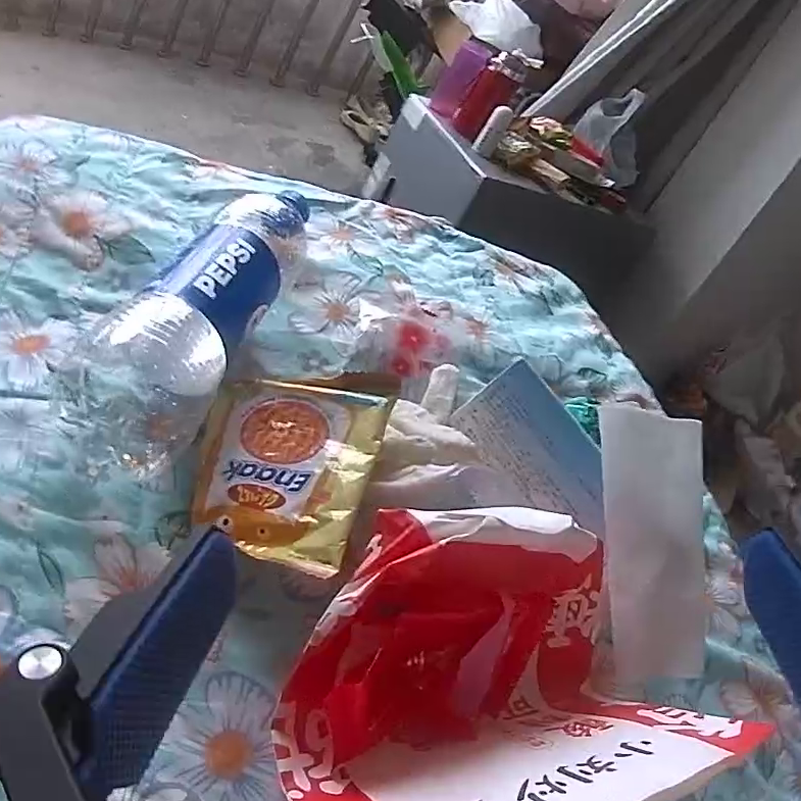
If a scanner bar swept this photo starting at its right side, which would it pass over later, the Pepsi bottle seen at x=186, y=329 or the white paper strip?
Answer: the Pepsi bottle
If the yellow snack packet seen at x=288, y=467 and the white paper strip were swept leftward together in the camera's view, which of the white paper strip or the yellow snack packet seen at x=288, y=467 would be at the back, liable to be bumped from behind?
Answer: the white paper strip
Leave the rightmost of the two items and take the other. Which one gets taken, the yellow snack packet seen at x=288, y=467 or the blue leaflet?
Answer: the yellow snack packet
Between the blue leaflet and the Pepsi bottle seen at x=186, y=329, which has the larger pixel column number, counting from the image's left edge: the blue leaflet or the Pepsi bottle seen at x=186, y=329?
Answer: the blue leaflet
